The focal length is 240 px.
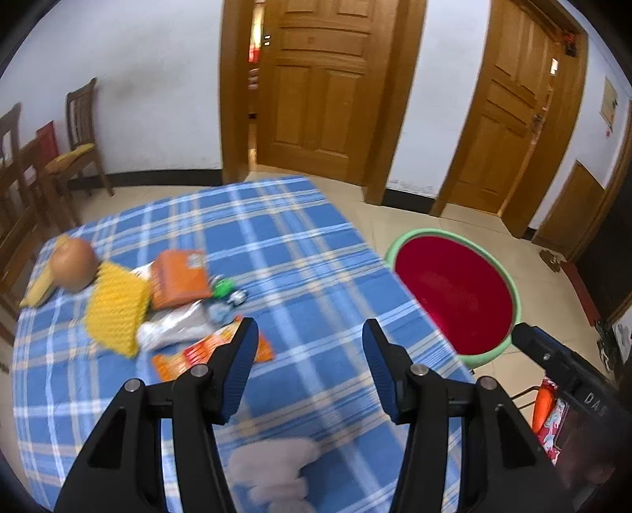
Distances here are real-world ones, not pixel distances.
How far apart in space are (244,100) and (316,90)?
1.435ft

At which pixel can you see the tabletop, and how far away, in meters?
[300,253], 0.299 meters

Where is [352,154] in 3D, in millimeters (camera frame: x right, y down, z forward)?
(247, -684, 1435)

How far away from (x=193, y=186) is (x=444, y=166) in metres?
1.569

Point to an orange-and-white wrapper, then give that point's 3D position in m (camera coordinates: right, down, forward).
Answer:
(199, 352), at (-0.094, 0.076, 0.175)

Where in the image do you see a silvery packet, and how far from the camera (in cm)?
(174, 328), 18.2 cm

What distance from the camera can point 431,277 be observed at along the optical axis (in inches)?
17.81

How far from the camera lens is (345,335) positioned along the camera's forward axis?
227mm

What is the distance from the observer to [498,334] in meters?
0.286

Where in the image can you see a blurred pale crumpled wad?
[277,470]

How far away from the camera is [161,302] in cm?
18.1

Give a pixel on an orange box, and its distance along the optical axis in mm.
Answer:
(180, 280), 182 mm

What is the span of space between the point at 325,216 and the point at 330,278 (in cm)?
12.2

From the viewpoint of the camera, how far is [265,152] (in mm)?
1562

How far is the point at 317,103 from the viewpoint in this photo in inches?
49.90

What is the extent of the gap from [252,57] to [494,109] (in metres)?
1.642

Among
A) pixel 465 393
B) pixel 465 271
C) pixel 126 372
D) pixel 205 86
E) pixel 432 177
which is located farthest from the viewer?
pixel 432 177

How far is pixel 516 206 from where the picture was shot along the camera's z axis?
4.671 feet

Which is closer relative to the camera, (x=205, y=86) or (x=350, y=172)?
(x=205, y=86)

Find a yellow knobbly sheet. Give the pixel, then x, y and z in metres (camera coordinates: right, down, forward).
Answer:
[117,308], at (-0.186, 0.045, 0.172)

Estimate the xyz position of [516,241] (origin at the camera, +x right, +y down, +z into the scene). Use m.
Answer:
(1.619, -0.159, 1.438)

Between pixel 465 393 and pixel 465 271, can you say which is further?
pixel 465 271

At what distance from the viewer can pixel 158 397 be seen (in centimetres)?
6.2
